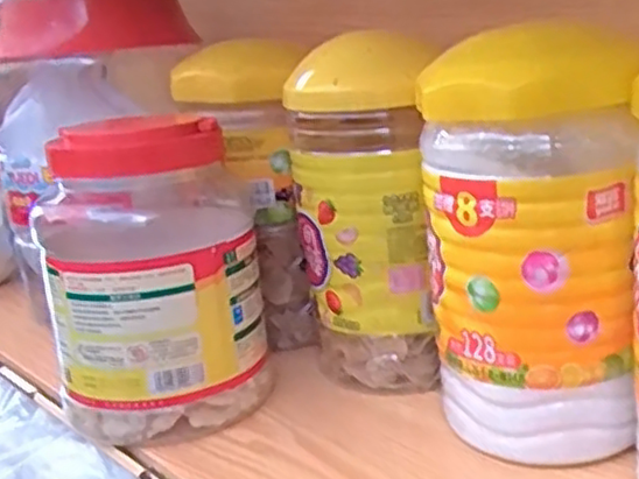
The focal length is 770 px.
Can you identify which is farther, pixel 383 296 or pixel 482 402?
pixel 383 296

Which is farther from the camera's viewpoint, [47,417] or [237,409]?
[47,417]

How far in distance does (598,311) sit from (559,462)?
4.03 inches

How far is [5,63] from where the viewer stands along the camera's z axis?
2.409ft

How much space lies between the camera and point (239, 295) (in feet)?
1.80

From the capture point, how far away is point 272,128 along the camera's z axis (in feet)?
2.09

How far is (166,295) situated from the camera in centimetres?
51.8

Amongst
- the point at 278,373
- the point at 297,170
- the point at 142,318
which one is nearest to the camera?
the point at 142,318

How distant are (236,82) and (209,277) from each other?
0.626 feet

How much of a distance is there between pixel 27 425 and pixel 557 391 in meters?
0.47

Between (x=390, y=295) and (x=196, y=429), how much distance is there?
16.6 centimetres

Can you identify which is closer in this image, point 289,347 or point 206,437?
point 206,437

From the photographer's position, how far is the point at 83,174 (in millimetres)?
541

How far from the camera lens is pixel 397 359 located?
1.889 feet

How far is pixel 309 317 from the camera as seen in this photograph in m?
0.68

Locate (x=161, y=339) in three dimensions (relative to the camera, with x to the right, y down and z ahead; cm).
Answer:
(-10.5, 6.7, 52.1)

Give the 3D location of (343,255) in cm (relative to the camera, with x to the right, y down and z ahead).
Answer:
(1.8, 1.2, 55.3)

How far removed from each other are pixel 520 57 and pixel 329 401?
300 mm

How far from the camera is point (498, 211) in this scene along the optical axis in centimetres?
42.2

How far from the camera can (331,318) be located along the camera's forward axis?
0.58m

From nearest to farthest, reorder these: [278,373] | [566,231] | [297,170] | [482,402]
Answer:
1. [566,231]
2. [482,402]
3. [297,170]
4. [278,373]

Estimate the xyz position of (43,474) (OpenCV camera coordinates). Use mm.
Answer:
(-226, 194, 652)

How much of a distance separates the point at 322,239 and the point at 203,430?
159 mm
